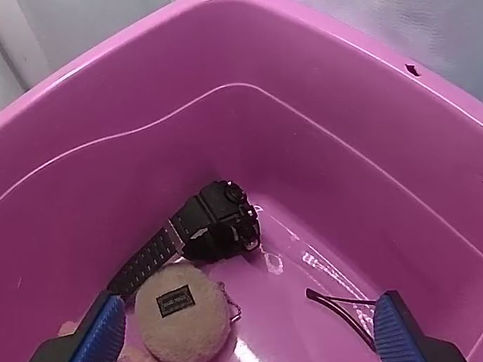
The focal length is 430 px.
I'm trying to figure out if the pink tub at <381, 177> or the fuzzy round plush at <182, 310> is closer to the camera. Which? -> the pink tub
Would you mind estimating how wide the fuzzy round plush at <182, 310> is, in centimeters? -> 7.0 cm
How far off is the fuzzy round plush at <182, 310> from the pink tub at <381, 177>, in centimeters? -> 15.3 cm
